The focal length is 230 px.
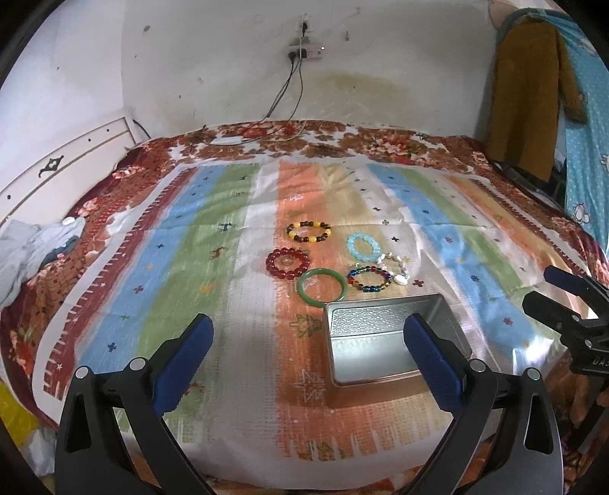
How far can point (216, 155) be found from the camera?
0.82 metres

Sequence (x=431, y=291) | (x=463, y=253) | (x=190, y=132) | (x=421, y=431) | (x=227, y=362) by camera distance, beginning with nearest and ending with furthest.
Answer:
1. (x=421, y=431)
2. (x=227, y=362)
3. (x=431, y=291)
4. (x=463, y=253)
5. (x=190, y=132)

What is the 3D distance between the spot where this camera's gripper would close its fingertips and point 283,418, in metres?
0.14

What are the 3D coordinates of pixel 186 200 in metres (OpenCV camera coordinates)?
(-0.321, -0.135, 0.545)

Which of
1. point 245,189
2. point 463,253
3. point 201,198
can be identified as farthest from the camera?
point 245,189

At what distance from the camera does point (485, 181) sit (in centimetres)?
83.8

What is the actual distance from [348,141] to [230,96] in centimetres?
61.0

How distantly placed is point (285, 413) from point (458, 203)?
721 mm

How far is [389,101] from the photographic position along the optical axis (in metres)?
0.97

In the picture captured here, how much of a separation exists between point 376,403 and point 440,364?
0.18 metres

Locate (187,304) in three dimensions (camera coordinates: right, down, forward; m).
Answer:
(-0.172, 0.075, 0.293)

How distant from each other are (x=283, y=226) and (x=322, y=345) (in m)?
0.26

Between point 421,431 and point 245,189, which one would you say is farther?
point 245,189

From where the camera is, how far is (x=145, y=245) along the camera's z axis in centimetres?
39.4

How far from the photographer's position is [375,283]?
1.155ft

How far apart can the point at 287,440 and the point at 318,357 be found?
10.5 cm

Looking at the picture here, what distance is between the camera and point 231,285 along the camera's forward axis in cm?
32.8

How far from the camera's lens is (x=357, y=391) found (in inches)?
6.77

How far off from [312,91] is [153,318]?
1116 millimetres

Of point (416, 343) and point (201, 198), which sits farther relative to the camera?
point (201, 198)

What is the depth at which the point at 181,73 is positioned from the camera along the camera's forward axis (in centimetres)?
76.7

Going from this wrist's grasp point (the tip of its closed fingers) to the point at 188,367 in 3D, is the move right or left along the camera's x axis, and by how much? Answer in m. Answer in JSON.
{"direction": "left", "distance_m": 0.049}

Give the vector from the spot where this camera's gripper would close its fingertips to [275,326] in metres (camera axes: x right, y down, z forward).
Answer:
(-0.042, 0.058, 0.149)

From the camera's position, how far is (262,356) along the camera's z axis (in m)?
0.24

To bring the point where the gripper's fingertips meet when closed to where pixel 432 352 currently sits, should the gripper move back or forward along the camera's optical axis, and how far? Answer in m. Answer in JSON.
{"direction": "back", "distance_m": 0.052}

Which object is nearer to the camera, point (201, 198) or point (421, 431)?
point (421, 431)

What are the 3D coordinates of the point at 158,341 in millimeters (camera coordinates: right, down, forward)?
(-192, 115, 238)
